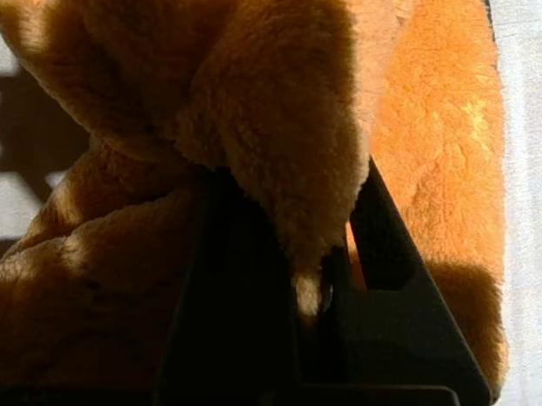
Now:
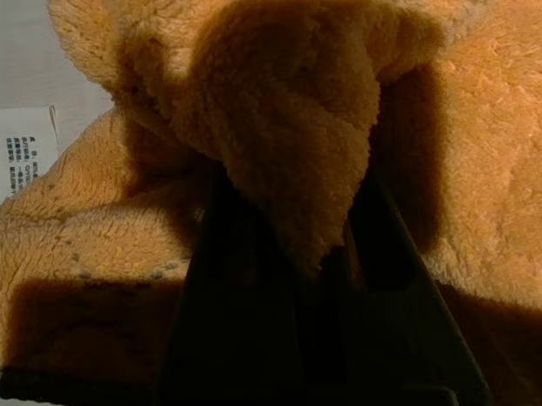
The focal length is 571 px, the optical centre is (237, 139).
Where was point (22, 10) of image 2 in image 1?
out of view
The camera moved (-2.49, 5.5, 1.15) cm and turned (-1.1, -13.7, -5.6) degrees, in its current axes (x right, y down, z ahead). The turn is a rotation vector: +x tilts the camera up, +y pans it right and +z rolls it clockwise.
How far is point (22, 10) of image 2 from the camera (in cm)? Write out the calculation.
In image 1: out of view, so can't triangulate
Estimated depth ≈ 14.4 cm
